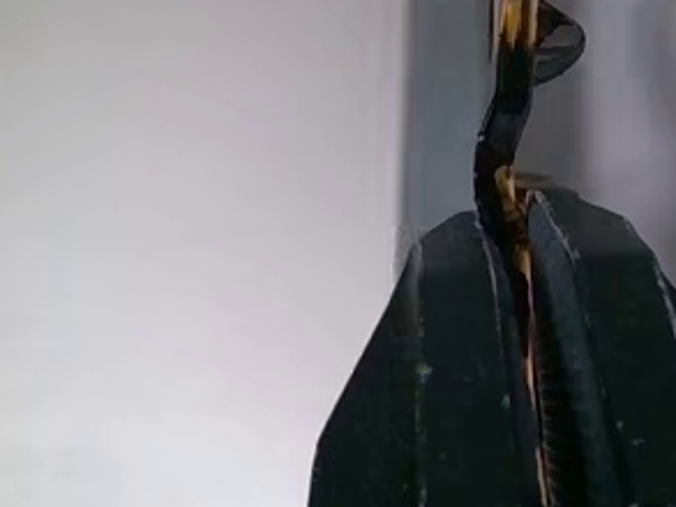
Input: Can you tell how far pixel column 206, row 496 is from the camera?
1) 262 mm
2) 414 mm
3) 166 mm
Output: 3
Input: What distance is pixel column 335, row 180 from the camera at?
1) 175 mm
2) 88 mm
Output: 1
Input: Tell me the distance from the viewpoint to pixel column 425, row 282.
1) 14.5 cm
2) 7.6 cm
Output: 2
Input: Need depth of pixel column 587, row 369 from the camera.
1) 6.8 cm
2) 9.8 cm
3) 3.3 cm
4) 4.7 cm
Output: 1
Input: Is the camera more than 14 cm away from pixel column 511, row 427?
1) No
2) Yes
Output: 1
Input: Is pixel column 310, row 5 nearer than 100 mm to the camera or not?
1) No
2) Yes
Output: 1
